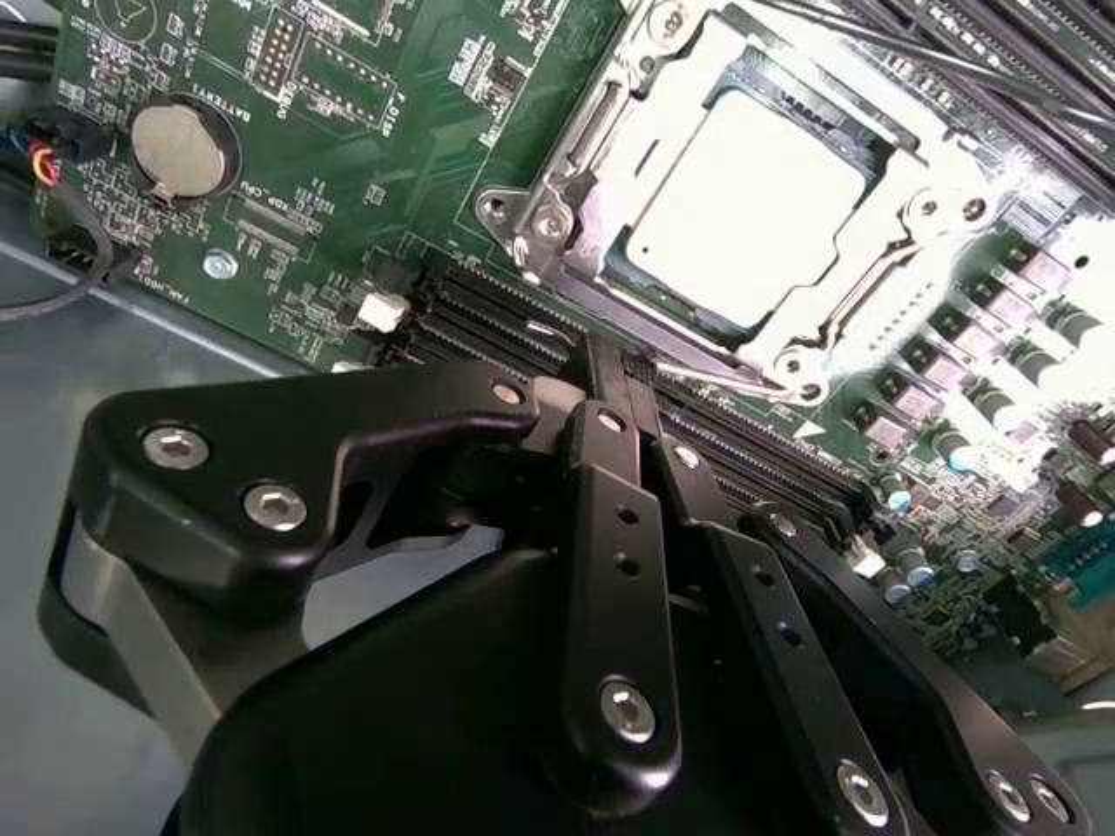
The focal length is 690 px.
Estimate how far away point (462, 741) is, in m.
0.062
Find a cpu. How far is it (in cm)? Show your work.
Pixel: (750, 183)
Edge pixels: (695, 302), (805, 133)
Span in pixels = sqrt((805 - 695)**2 + (302 - 133)**2) = 202 px
True span ~ 4.2 cm
Distance from the camera = focal length * true span / span in pixels = 690 * 4.2 / 202 = 14.3 cm
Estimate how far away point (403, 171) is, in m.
0.156
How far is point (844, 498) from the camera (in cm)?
19.6
